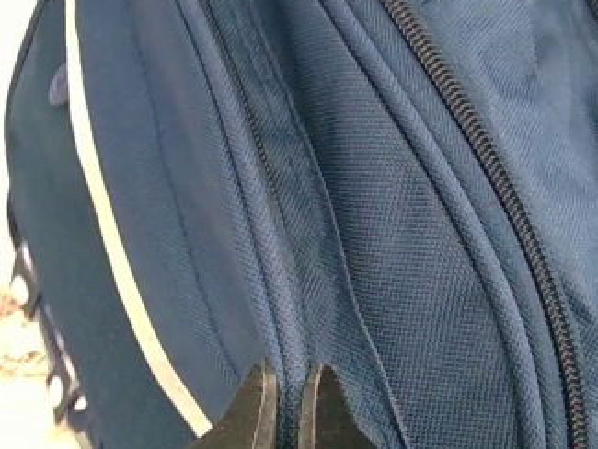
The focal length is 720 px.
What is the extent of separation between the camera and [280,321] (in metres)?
0.15

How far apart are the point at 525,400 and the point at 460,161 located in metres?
0.05

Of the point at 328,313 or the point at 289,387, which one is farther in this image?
the point at 328,313

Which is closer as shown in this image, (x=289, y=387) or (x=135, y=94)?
(x=289, y=387)

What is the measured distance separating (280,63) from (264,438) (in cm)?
11.3

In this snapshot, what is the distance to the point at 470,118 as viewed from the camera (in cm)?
16.4

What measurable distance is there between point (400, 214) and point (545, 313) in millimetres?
39

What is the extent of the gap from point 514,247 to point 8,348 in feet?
1.56

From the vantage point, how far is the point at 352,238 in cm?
17.0

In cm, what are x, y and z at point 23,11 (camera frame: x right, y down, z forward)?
(-25.5, -19.6, 69.7)

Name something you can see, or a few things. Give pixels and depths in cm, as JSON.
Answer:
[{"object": "bag", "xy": [471, 116], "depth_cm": 16.4}]

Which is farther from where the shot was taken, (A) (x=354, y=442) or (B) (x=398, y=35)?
(B) (x=398, y=35)

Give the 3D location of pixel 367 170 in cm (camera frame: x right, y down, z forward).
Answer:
(1.6, -1.2, 17.0)

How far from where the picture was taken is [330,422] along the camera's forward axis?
0.351 ft

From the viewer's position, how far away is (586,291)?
15.9cm

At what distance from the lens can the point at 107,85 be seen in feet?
0.69

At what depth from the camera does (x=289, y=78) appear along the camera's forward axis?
18.7cm

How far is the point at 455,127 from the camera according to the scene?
16.4 cm
